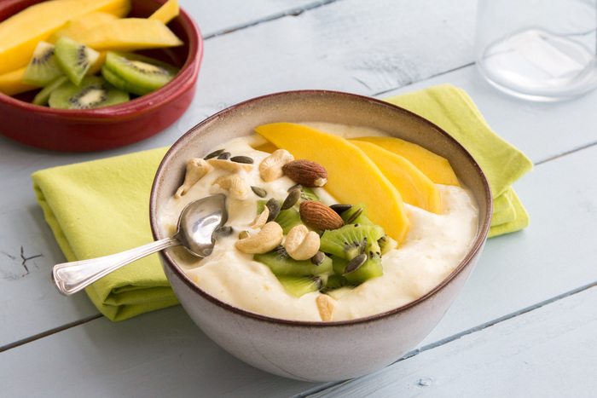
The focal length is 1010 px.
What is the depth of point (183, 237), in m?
0.43
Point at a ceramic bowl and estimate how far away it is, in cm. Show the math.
Pixel: (306, 336)
Edges: (306, 90), (329, 379)
Size in the image = sqrt((329 - 306)**2 + (379 - 90)**2) = 290 px
True size ~ 11.8 cm
Distance from the camera = focal length * true size / size in the image = 1010 * 11.8 / 290 = 41.1 cm
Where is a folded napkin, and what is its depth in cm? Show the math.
Pixel: (127, 181)
Edges: (55, 235), (512, 147)
Size in the image = sqrt((512 - 55)**2 + (235 - 147)**2) = 465 px
True size ~ 24.0 cm
Distance from the camera = focal length * true size / size in the image = 1010 * 24.0 / 465 = 52.1 cm
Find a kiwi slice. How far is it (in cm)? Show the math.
Pixel: (86, 95)
Edges: (49, 97), (128, 93)
Size in the image = sqrt((128 - 49)**2 + (97 - 93)**2) = 79 px
True size ~ 4.6 cm
Distance from the camera = focal length * true size / size in the image = 1010 * 4.6 / 79 = 58.8 cm
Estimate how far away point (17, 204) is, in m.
0.54
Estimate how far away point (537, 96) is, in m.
0.62
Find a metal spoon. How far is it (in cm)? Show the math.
Pixel: (185, 236)
Edges: (55, 284), (226, 212)
Size in the image = sqrt((226 - 55)**2 + (284 - 212)**2) = 186 px
True size ~ 7.9 cm
Distance from the camera = focal length * true size / size in the image = 1010 * 7.9 / 186 = 42.9 cm
